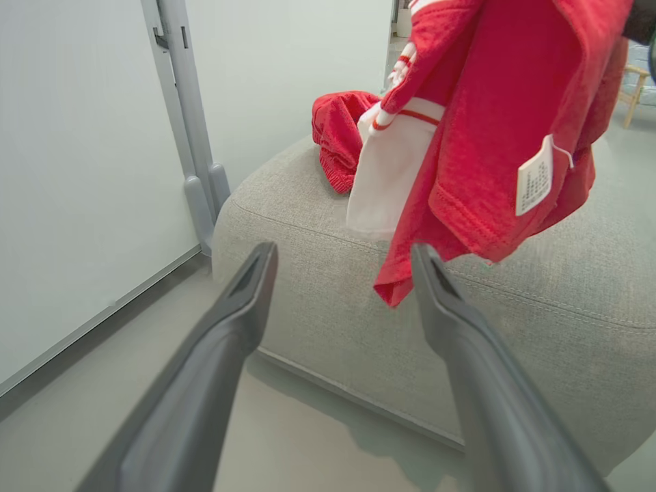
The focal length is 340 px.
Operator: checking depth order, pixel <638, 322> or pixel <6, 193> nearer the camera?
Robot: Pixel <638, 322>
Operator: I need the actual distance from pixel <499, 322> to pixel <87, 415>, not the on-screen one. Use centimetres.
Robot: 61.2 cm
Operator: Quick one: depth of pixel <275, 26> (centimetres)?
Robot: 74.7 cm
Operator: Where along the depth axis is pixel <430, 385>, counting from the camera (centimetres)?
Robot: 36.8 cm
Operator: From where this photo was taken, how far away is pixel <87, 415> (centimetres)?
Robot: 52.1 cm
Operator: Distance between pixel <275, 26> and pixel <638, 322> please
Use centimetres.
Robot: 84.4 cm
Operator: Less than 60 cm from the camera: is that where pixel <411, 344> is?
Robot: Yes
